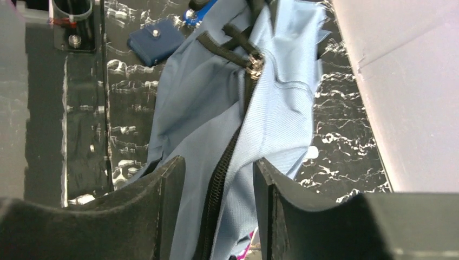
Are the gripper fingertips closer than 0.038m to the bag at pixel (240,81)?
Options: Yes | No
No
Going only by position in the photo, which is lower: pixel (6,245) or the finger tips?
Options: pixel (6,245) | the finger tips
pixel (6,245)
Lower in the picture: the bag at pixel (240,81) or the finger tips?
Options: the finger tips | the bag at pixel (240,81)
the finger tips
